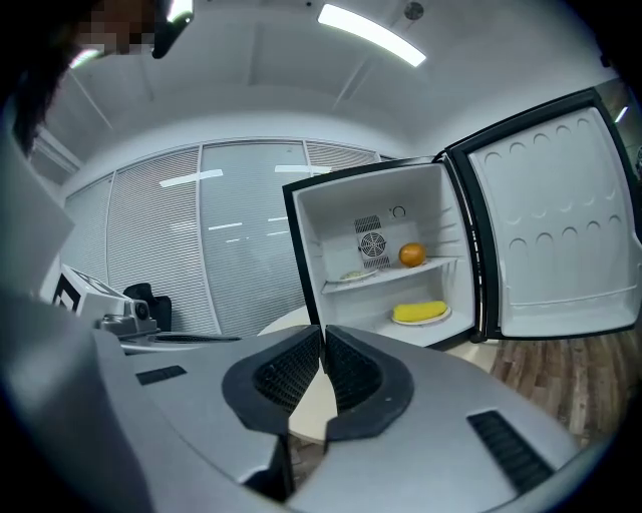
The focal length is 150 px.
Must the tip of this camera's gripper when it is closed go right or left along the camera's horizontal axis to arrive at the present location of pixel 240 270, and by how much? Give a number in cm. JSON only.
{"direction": "left", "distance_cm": 65.6}

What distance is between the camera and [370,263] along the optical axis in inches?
19.33

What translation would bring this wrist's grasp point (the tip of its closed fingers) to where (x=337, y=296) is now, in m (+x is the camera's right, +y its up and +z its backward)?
(0.057, -0.091, -0.396)

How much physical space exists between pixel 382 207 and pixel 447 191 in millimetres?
222

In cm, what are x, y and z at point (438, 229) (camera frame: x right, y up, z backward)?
(32.0, 6.6, -35.6)

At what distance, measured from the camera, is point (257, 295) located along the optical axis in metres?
1.15

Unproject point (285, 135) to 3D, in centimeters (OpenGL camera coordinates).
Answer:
(-41.6, 131.7, -141.1)

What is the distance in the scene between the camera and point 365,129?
1.90 meters

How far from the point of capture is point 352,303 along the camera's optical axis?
496 mm

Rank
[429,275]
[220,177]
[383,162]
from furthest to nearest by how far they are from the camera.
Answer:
[220,177] > [429,275] > [383,162]

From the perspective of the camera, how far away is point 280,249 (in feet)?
4.16

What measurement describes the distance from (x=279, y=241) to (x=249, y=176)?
68.5 cm

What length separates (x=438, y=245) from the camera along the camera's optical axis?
14.65 inches

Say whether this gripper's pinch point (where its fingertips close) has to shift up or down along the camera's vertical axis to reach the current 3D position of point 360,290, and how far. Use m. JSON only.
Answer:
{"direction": "down", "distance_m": 0.069}

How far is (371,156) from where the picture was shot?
1856 mm

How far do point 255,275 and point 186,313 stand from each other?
2.183 ft

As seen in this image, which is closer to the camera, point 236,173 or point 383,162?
point 383,162

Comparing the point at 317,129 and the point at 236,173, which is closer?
the point at 236,173

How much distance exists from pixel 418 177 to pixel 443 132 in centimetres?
266.1

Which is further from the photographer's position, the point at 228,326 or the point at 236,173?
the point at 236,173

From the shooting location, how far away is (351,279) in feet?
1.19

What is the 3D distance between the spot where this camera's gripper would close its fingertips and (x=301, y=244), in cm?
22.4

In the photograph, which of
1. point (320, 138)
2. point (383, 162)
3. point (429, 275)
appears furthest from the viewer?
point (320, 138)

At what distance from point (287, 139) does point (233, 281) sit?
1.53 meters

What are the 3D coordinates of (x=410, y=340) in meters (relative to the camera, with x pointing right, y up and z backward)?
(0.215, -0.212, -0.311)

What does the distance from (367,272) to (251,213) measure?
1121mm

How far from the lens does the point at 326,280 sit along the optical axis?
0.45 meters
